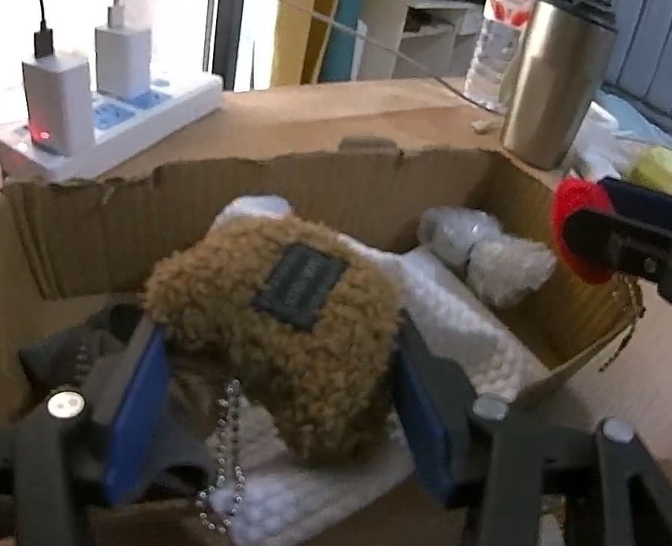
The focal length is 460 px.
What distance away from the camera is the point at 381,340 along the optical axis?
11.1 cm

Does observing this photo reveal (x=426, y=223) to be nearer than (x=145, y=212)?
No

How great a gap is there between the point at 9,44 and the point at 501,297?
6.724ft

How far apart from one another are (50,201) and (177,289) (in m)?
0.092

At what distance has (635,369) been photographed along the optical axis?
0.796 feet

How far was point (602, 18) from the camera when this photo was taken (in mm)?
302

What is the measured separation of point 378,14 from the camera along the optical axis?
113.5 centimetres

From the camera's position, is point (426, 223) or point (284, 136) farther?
point (284, 136)

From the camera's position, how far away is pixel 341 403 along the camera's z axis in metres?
0.103

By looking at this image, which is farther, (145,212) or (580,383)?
(580,383)

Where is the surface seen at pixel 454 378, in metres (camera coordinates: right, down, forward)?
(0.025, 0.023, 0.093)

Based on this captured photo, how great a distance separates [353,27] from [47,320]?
112.0cm

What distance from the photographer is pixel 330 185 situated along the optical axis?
0.210 meters

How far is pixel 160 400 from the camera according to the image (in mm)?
96

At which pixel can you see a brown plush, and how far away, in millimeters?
[276, 313], 108 millimeters

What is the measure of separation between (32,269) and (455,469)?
0.180 meters

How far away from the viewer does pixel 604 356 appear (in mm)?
247

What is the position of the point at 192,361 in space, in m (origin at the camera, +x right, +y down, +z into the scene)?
(-0.035, 0.023, 0.108)
